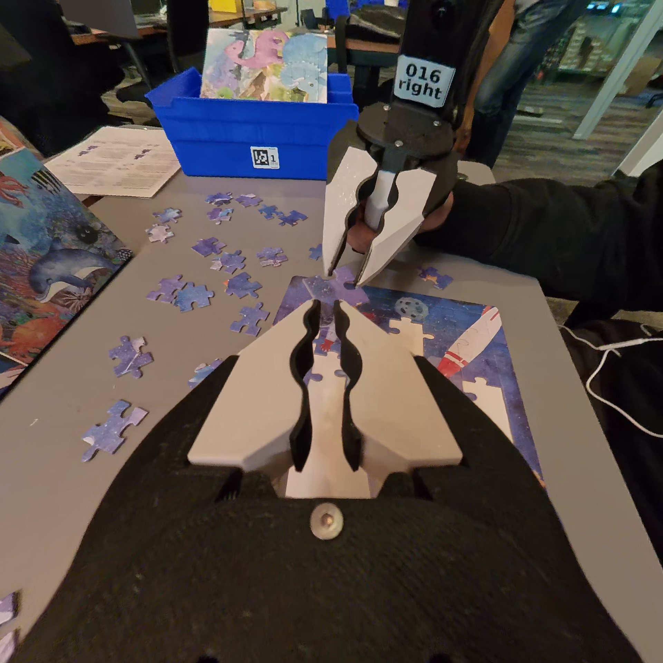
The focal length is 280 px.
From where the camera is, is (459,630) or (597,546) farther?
(597,546)

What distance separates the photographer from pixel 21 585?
0.470 ft

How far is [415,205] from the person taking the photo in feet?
0.594

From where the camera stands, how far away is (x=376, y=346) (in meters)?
0.101

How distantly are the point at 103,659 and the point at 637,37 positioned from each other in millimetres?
4434

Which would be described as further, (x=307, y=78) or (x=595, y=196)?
(x=307, y=78)

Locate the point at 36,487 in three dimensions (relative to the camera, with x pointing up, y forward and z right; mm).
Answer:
(-96, 171, -181)

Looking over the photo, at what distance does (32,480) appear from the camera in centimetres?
17.3

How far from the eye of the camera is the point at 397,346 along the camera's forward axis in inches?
3.98

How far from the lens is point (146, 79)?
5.222 feet

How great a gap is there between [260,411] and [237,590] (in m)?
0.038

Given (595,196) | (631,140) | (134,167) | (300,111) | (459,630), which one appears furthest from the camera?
(631,140)

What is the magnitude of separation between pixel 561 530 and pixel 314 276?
0.914 ft

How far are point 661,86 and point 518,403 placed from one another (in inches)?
243.02

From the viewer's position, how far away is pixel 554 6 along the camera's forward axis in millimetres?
1205

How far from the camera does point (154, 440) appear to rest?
68 millimetres

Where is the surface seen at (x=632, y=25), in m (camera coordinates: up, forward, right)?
(3.860, 3.511, 3.799)
